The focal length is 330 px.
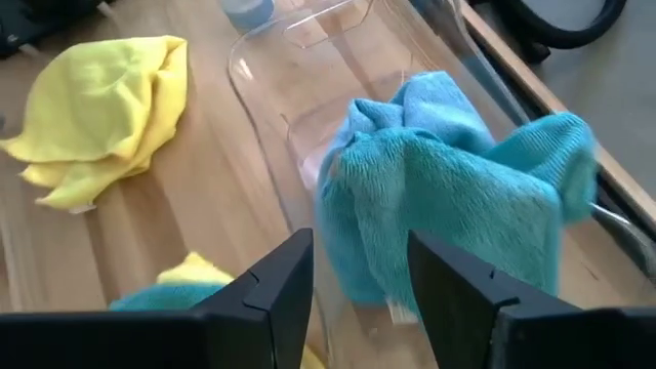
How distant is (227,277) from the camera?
292mm

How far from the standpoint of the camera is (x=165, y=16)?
40.6 centimetres

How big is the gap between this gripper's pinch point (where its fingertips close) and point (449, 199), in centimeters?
9.3

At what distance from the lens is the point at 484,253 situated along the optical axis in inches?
7.22

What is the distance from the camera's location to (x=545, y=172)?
188mm

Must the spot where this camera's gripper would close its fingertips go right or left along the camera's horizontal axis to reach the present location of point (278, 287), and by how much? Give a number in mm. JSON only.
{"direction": "left", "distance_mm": 21}

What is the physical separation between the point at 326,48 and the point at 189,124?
0.17m

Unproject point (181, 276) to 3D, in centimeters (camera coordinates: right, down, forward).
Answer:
(-12.4, 7.5, 27.5)

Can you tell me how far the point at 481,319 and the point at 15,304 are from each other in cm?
42.7

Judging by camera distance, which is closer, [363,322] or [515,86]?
[363,322]

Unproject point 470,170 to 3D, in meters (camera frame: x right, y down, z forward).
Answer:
(0.075, -0.008, 0.180)

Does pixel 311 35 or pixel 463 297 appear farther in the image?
pixel 311 35

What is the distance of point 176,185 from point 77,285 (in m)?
0.13

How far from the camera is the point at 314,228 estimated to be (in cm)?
29.8

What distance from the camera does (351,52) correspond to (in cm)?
35.0

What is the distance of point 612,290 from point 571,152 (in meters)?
0.14

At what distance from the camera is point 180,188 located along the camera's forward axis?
0.33 metres

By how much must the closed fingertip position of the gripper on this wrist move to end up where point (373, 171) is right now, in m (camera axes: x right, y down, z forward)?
(0.013, -0.027, 0.078)

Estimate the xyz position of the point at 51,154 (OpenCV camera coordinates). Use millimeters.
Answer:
(-301, -35, 355)

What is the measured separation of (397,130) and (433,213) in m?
0.05

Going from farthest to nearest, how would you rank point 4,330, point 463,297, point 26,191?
point 26,191, point 463,297, point 4,330

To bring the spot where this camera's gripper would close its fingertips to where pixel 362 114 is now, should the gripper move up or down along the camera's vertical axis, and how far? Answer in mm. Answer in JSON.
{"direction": "up", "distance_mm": 70}

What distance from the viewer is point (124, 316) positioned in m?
0.04

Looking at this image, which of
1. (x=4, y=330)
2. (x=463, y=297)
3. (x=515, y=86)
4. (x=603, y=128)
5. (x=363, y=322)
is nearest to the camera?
(x=4, y=330)

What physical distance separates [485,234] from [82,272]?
0.36 metres

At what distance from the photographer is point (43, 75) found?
0.37 metres
